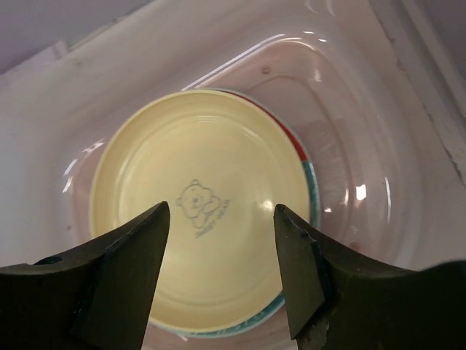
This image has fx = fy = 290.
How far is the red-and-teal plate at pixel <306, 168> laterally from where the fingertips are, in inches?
About 2.4 inches right, I think.
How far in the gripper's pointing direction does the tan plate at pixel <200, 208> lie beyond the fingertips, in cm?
Approx. 5.9 centimetres.
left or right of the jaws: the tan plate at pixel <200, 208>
Pretty sure it's left.
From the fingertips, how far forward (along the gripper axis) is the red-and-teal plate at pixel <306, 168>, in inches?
2.4 inches along the approach axis.
